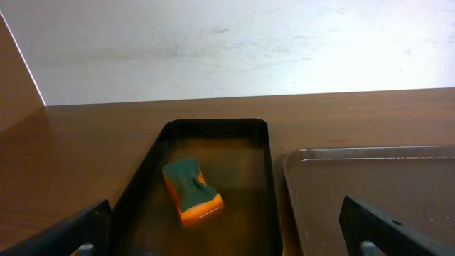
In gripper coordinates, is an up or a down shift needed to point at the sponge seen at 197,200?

down

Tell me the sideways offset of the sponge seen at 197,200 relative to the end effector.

4cm left

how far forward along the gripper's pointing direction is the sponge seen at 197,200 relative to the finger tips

15cm

